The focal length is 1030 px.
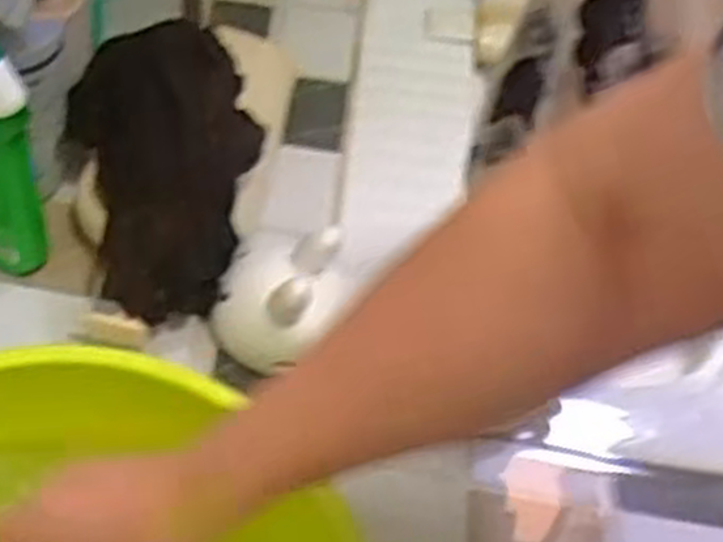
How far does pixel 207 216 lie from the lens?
2.589ft

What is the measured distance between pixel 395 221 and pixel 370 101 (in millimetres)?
155

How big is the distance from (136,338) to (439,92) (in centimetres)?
42.7

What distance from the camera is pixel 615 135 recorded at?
0.376 meters

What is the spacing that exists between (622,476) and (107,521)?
1.483 feet

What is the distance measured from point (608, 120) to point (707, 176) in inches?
1.65

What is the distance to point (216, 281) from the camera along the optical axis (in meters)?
0.800

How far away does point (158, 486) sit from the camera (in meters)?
0.453

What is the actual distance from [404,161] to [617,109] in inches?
23.53

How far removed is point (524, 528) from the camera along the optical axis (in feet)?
2.508

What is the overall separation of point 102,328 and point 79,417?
158 millimetres

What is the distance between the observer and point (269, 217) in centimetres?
88.2

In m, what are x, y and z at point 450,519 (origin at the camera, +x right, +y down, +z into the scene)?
(0.055, 0.168, 0.755)

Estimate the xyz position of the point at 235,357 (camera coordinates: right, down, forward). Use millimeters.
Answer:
(-100, 66, 807)

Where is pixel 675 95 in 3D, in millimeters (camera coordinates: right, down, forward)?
(102, -60, 369)

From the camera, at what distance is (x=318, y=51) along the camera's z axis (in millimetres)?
1034

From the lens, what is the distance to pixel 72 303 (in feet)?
2.701

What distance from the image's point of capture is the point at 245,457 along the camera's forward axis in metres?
0.430
